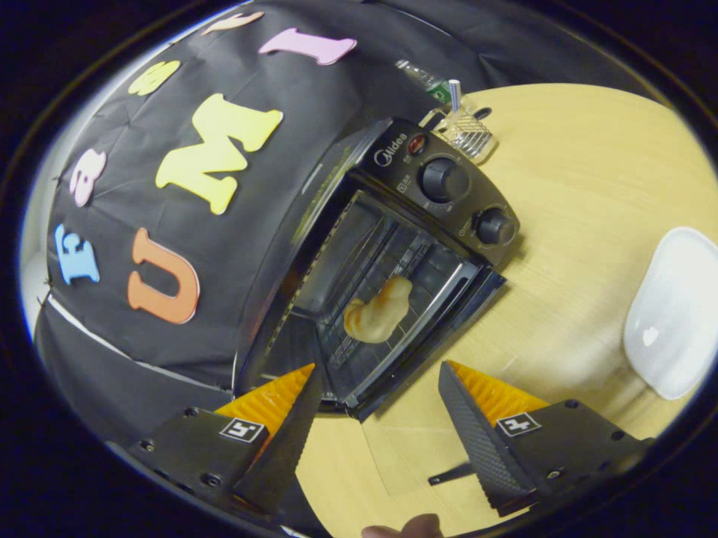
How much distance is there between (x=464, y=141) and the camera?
0.31m

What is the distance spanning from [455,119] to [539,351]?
402 millimetres

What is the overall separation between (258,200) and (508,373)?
655 mm

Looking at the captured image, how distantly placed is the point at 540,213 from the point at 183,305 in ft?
2.77

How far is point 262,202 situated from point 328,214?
52.7 centimetres

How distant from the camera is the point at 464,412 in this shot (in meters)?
0.09

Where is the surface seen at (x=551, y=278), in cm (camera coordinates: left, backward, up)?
(-17.6, -17.0, -0.9)

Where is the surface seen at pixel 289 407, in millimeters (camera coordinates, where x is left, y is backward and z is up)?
(34, -92, -73)

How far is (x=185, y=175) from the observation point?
0.51m

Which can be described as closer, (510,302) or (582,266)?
(582,266)

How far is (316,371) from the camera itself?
0.14 metres

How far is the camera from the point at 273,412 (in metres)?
0.09

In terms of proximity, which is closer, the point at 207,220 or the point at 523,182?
the point at 523,182

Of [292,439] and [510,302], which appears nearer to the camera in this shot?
[292,439]

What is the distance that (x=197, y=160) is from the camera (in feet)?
1.65

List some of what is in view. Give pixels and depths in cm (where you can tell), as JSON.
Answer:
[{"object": "lowered door", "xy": [407, 448], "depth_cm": 20.4}, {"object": "glass", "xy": [467, 134]}, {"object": "oven", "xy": [358, 269]}, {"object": "white plate", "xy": [680, 310]}, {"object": "bread", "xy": [379, 310]}]

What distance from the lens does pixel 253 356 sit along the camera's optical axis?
16.8 centimetres

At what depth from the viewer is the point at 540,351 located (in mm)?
151
